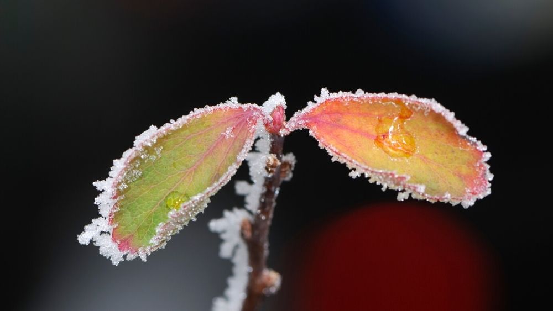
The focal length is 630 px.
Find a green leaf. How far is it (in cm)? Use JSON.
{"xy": [170, 179], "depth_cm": 5.9}
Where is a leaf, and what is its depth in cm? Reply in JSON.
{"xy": [399, 143], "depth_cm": 6.0}
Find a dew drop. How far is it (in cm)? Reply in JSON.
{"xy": [395, 133], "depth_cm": 6.1}
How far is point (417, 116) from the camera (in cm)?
6.1
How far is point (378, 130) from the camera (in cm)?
6.1
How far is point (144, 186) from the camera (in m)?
0.06
